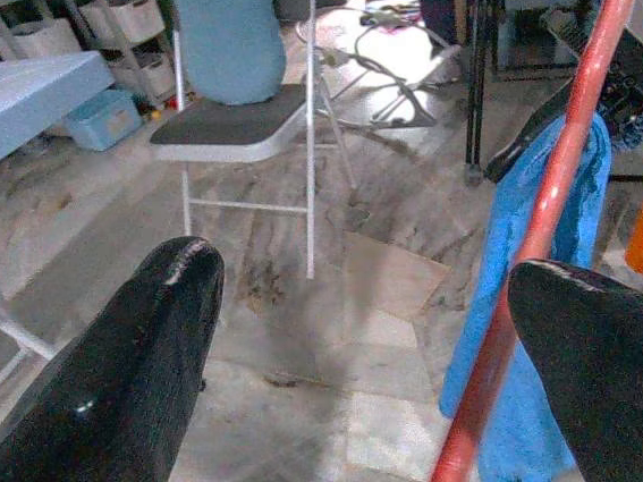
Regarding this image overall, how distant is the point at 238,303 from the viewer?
1197 millimetres

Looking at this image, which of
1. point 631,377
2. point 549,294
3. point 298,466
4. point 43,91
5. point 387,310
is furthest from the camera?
point 387,310

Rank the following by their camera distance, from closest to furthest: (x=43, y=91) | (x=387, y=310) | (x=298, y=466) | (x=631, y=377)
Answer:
(x=631, y=377), (x=43, y=91), (x=298, y=466), (x=387, y=310)

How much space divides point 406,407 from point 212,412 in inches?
16.10

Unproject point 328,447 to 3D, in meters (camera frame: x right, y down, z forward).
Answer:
(0.014, 0.398, 0.886)

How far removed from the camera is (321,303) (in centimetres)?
113.9

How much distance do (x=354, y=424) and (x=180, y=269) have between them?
0.90m

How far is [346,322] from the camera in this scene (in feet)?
3.53

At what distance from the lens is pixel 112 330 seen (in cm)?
6.7

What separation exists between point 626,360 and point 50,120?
2.203 feet

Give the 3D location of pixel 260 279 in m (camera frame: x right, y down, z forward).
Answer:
(-0.162, 0.103, 1.245)

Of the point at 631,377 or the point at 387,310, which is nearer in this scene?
the point at 631,377

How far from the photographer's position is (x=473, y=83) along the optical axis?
124.1 centimetres

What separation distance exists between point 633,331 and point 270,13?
123.5 centimetres

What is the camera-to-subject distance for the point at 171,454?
0.246 feet

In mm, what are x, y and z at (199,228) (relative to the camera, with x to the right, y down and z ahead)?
(-383, -39, 1469)

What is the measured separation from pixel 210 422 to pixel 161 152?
2.073 feet

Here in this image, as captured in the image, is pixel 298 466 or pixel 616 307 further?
pixel 298 466

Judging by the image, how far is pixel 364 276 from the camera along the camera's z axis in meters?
1.18

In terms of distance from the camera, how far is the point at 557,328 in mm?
84

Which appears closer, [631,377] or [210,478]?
[631,377]

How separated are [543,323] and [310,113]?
112.5 cm

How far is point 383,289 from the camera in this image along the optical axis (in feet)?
3.70
